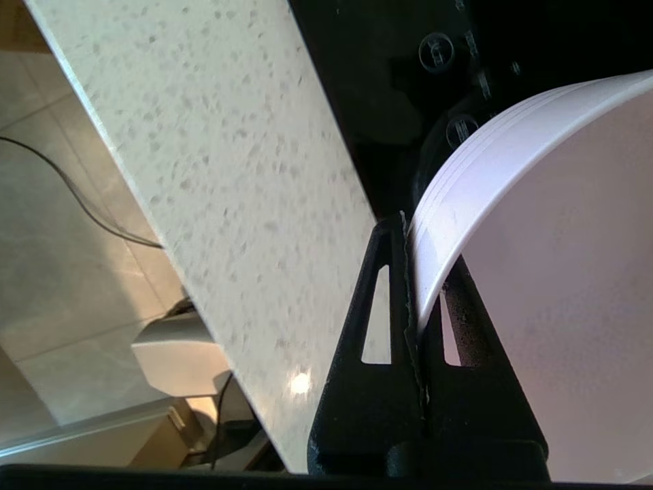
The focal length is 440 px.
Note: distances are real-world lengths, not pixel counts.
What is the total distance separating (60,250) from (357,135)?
133.3 cm

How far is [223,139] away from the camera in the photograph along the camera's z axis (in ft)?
0.648

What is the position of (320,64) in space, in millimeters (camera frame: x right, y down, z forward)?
(-2, -73, 181)

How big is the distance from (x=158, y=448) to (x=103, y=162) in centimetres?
78.8

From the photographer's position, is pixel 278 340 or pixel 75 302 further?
pixel 75 302

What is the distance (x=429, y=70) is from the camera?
173 millimetres

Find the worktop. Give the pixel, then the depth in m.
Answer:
(225, 171), 0.202 m

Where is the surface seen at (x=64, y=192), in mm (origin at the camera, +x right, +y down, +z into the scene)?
(-691, -138, 1232)

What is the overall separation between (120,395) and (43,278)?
16.73 inches

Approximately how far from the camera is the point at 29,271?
1.324 meters

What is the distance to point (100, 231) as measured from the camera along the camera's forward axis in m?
1.258

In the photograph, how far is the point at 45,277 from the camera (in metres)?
1.325

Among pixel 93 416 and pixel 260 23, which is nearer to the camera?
pixel 260 23

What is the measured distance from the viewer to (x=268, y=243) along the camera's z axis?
0.689 feet

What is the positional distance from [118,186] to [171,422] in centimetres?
67.6

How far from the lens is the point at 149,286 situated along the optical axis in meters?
1.295

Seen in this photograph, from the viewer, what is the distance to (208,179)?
203mm
